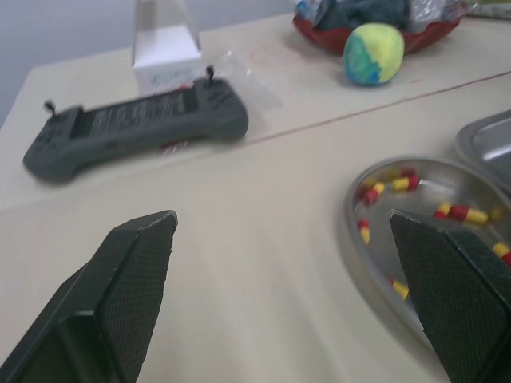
I'd like to know the width of the ball. Measure in m. Around 0.067 meters.
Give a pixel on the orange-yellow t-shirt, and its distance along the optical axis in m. Not in view.
Locate the game controller with one point. (136,128)
